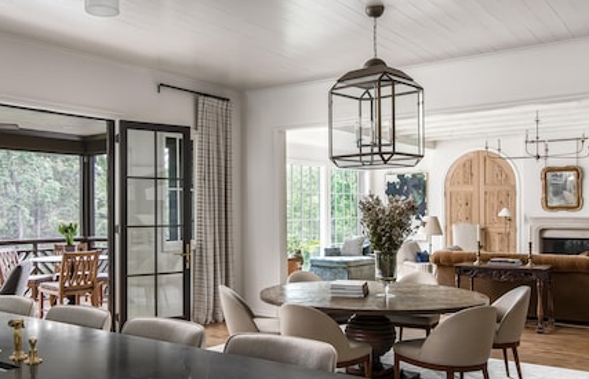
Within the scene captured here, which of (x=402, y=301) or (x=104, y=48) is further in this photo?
(x=104, y=48)

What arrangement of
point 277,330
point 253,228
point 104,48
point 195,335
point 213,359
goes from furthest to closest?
1. point 253,228
2. point 104,48
3. point 277,330
4. point 195,335
5. point 213,359

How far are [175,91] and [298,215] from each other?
5.49 m

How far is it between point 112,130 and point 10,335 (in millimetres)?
3737

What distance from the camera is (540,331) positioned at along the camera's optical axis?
6497mm

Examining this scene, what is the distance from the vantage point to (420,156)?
11.9ft

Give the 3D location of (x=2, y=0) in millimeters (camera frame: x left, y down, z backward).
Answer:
(1934, -1251, -3903)

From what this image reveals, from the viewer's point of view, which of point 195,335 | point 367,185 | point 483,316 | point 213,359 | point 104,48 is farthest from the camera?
point 367,185

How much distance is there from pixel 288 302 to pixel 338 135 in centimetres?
778

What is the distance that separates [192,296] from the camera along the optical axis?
21.1ft

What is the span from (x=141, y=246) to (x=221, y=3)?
8.49 feet

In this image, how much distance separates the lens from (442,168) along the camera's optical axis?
505 inches

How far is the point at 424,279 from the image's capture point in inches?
216

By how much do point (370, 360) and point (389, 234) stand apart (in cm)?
86

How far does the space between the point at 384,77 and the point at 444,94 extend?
254 centimetres

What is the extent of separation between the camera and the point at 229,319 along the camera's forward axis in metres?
4.04

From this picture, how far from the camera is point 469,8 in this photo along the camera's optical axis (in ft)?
14.5

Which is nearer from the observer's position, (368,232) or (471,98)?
(368,232)

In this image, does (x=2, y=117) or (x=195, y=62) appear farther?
(x=2, y=117)

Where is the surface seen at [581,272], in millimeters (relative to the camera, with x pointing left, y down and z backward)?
(-3097, 903, -6789)

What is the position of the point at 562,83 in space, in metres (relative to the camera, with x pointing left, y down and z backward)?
(-2.24, -0.89, -5.31)

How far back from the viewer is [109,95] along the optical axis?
5539mm

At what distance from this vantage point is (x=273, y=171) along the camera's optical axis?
6.88 meters
